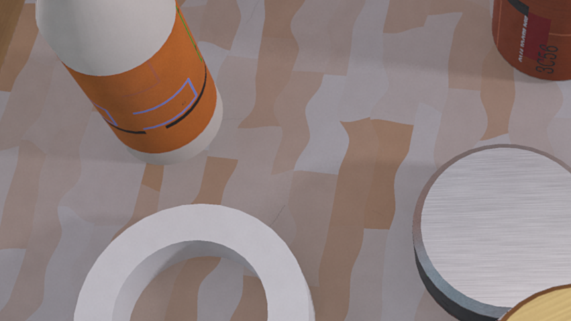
The can at x=497, y=230 — depth?
Answer:
40.3 centimeters
How far from the camera would you say the spot at x=216, y=59 is?
Answer:
50.9 centimeters
Kindly provide the distance between the can at x=497, y=230 and the spot at x=483, y=275.
Answer:
2.2 centimeters
How far into the scene is the spot at x=332, y=316, counting from the camera?
Answer:
43.5 centimeters
If I'm looking through this camera, how far away is the spot at x=166, y=236?
Answer:
44.1 centimeters
